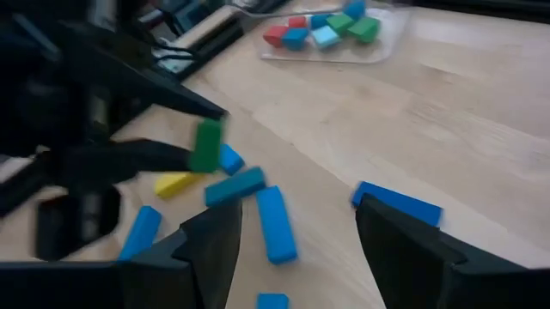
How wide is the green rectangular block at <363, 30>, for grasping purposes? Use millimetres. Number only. 36
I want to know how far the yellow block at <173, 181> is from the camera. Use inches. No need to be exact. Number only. 14
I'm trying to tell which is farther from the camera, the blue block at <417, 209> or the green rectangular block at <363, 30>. green rectangular block
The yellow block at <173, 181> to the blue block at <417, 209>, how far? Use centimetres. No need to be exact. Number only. 28
